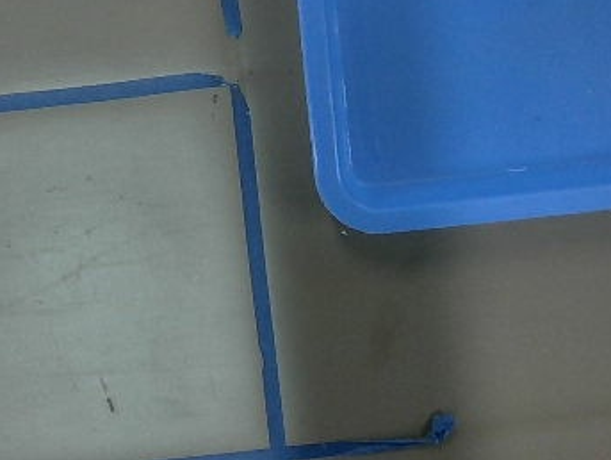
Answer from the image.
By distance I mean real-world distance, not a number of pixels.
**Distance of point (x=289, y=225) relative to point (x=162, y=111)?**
4.1 in.

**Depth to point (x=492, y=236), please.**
20.5 in.

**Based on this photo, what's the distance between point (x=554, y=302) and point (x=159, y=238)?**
9.8 in.

